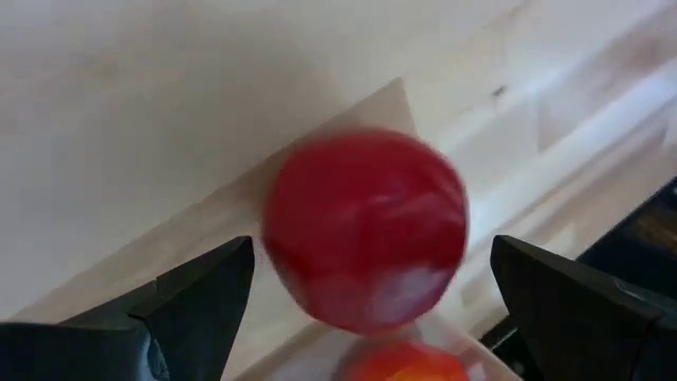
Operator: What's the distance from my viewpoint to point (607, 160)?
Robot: 0.246 meters
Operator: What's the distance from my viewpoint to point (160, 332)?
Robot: 0.061 meters
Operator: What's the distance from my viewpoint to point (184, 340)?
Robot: 0.069 meters
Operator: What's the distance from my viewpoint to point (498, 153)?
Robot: 0.183 meters
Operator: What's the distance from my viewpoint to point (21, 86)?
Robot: 0.083 meters
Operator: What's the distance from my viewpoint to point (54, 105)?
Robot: 0.088 meters
